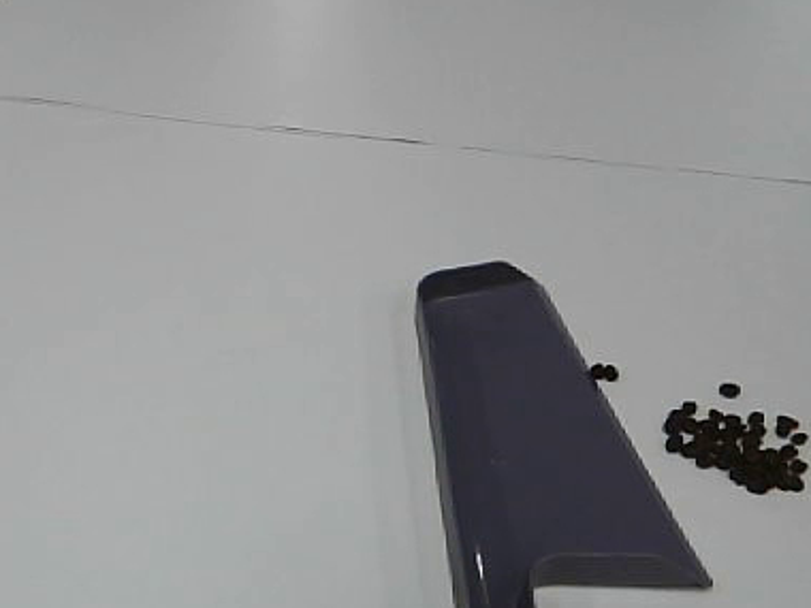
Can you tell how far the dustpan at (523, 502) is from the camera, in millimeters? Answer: 453 mm.
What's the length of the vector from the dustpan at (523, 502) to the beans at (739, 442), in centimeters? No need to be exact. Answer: 12 cm.
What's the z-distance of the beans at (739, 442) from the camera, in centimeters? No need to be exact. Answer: 49 cm.
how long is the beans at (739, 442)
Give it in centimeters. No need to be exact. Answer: 6 cm.
